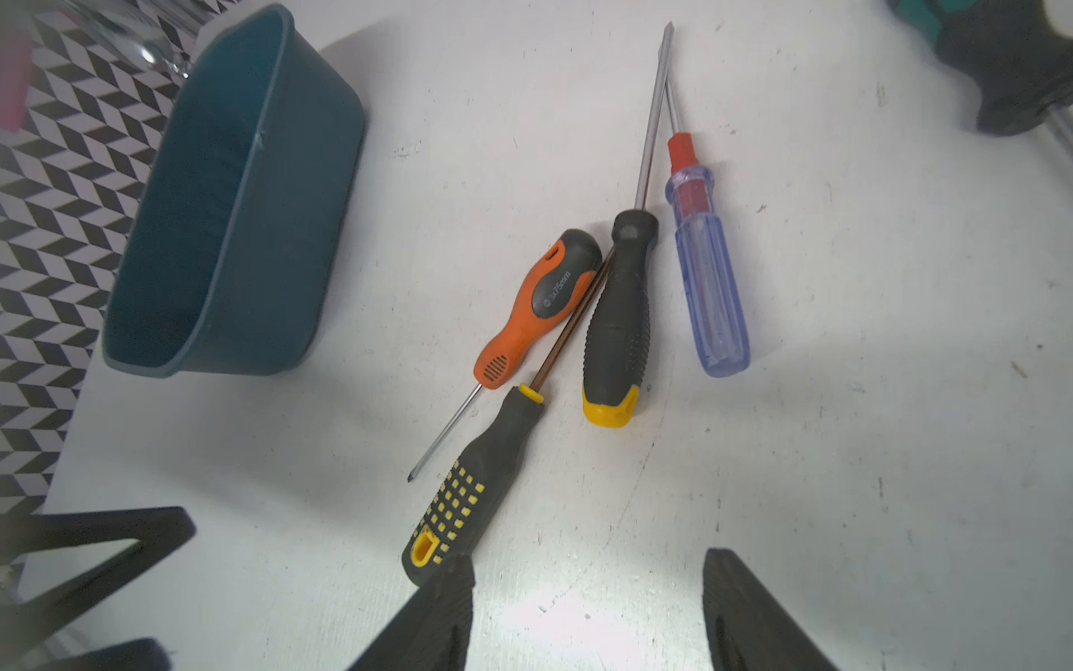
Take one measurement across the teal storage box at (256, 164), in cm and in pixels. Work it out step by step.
Actual span ~ 20.6 cm
Edges: (196, 370), (296, 32)
Span in pixels = sqrt((296 - 196)**2 + (370 - 32)**2) = 352 px
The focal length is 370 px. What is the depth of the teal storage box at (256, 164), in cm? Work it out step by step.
Depth = focal length * actual span / span in pixels = 370 * 20.6 / 352 = 21.7 cm
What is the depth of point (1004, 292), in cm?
11.8
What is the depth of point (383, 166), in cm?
27.7
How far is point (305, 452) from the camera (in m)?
0.249
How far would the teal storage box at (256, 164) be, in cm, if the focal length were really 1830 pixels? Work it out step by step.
Depth = focal length * actual span / span in pixels = 1830 * 20.6 / 352 = 107.1 cm
